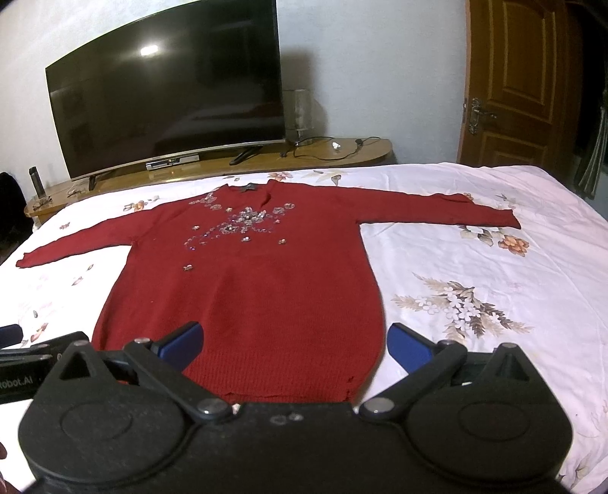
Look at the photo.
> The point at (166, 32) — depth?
About 79.3 cm
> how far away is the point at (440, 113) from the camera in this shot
About 123.1 cm
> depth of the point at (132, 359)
About 7.3 cm
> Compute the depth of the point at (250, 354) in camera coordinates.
About 31.5 cm
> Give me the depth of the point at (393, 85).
About 116.8 cm
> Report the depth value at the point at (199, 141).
About 111.8 cm
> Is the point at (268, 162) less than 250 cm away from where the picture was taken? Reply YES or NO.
YES
